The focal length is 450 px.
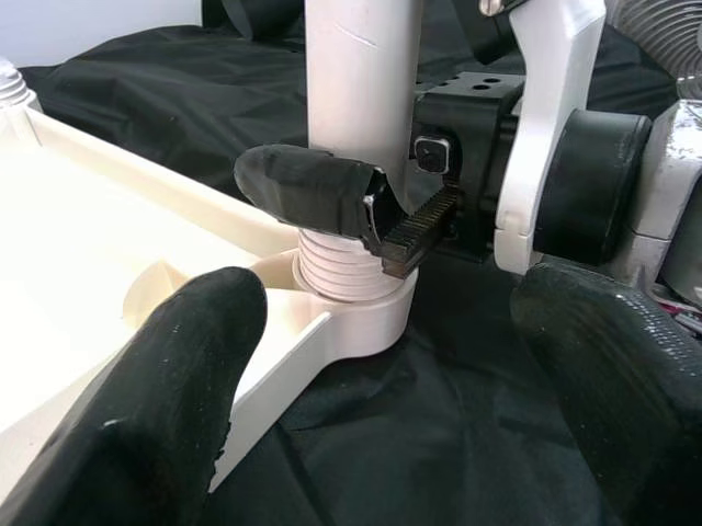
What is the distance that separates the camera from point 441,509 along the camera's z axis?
7.06 inches

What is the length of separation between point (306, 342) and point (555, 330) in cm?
12.2

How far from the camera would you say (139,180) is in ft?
0.96

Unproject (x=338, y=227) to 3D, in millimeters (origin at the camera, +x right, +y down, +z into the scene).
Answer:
(-5, -11, 143)

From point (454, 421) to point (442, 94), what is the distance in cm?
14.5

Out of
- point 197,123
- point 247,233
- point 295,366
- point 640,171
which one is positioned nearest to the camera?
point 640,171

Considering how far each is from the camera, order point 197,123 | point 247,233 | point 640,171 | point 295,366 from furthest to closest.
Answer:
point 197,123 → point 247,233 → point 295,366 → point 640,171

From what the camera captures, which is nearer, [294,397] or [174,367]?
[174,367]

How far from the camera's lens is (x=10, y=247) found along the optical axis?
270 millimetres

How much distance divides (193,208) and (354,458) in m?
0.17

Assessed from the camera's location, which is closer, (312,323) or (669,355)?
(669,355)

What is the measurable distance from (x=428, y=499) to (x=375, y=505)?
2.2 cm

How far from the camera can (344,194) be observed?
135 mm

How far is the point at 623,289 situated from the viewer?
7.6 cm

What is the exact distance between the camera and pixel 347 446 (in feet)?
0.65

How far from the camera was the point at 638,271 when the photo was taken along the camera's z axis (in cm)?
12.3

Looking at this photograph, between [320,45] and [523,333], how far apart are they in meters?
0.11

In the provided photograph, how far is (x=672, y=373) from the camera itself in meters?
0.06

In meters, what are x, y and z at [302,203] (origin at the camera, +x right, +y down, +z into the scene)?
(-0.017, -0.019, 0.146)

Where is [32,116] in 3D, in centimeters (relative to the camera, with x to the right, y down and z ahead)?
(-24.1, -10.8, 33.2)

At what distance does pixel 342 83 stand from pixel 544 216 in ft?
0.25

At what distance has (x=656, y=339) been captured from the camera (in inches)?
2.58

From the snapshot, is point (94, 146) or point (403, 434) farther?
point (94, 146)
